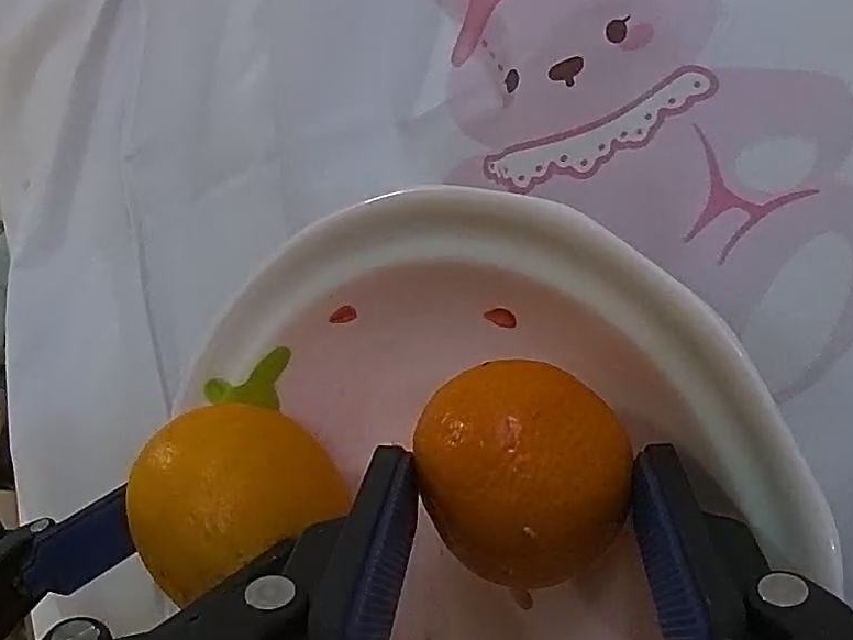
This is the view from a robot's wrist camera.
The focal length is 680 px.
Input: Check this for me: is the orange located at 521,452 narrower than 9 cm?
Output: Yes.
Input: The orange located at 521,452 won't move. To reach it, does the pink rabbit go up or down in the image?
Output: Down.
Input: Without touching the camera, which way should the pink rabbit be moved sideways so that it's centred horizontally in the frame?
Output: Left.
